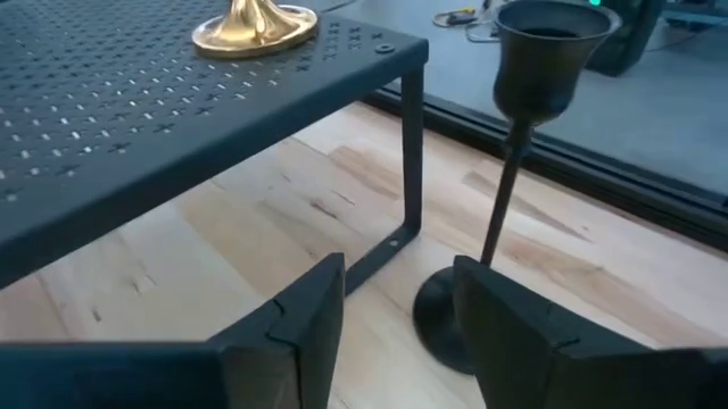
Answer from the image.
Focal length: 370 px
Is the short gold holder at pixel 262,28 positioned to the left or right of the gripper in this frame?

left

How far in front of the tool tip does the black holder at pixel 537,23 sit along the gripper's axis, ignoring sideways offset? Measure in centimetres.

~2.2 cm

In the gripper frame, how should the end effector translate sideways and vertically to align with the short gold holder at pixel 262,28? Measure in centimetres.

5.8 cm to the left; 7.4 cm up

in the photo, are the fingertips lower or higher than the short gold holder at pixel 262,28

lower

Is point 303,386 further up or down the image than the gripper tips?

down

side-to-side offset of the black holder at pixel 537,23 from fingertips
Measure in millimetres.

40 mm to the right

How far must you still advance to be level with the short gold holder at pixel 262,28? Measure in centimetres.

~9.3 cm

